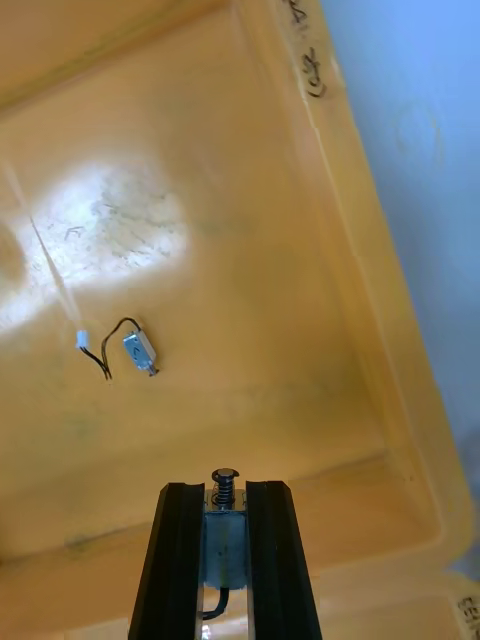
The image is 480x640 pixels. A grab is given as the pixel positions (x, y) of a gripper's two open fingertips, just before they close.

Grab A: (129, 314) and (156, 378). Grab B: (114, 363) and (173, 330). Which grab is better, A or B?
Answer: B

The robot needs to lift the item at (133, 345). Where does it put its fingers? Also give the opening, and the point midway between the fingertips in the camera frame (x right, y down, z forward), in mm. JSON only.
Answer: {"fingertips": [[121, 361], [169, 340]], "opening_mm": 34, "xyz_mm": [-52, 24, 238]}

